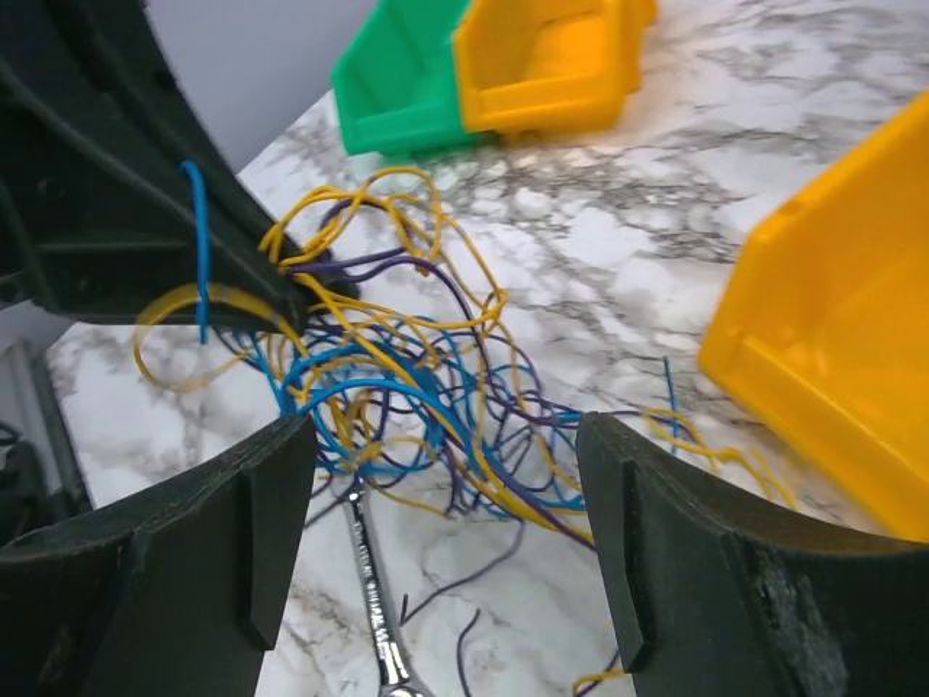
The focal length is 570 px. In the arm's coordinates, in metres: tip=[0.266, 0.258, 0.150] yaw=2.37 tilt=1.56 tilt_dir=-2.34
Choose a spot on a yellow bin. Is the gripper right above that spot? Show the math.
Yellow bin: at (817, 341)
Spot straight below the gripper: (576, 579)
Error right in the image ≈ 0.126 m
Error up in the image ≈ 0.084 m
Image right, in the arm's axes = (cos(yaw), sin(yaw)) = (cos(2.37), sin(2.37)) = (-0.717, 0.697)
Image up, in the arm's axes = (-sin(yaw), cos(yaw)) = (-0.697, -0.717)
Move = error right * image right + error up * image up = 0.126 * (-0.717, 0.697) + 0.084 * (-0.697, -0.717) = (-0.149, 0.028) m
Target = tip + move = (0.266, 0.258) + (-0.149, 0.028) = (0.117, 0.286) m
Distance to move = sqrt((-0.149)^2 + 0.028^2) = 0.152 m
Lined up (within 0.02 m)? 0.152 >= 0.02, so no
